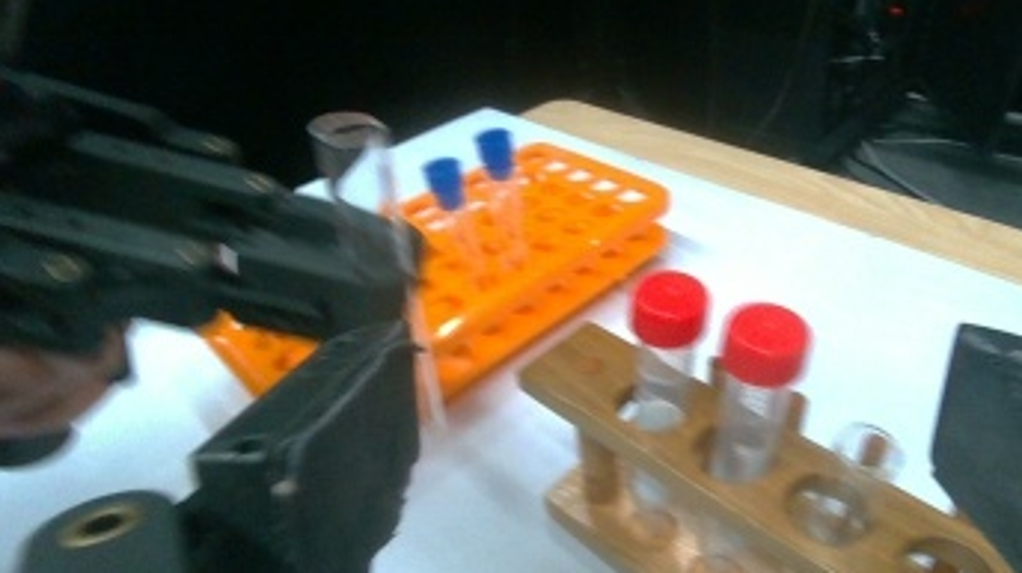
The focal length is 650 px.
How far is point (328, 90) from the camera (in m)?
1.134
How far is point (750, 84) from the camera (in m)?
1.534
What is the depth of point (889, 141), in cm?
189.4
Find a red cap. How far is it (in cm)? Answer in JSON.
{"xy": [669, 295], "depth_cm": 16.6}
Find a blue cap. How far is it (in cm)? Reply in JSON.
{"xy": [494, 138], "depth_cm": 28.8}
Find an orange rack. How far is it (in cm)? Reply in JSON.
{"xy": [595, 209], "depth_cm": 37.4}
